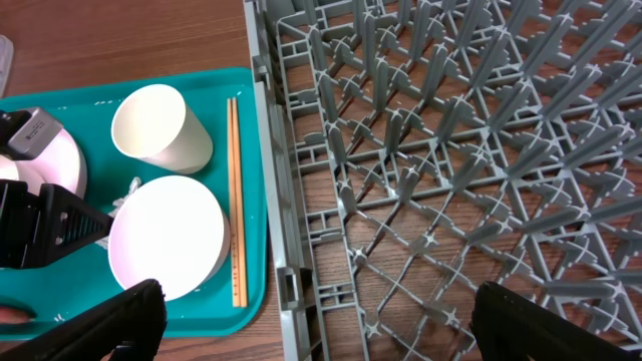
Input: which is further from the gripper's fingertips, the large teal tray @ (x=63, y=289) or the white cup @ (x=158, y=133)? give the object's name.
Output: large teal tray
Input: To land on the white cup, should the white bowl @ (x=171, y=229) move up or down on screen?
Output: up
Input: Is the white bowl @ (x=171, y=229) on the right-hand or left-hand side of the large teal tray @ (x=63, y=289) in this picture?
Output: right
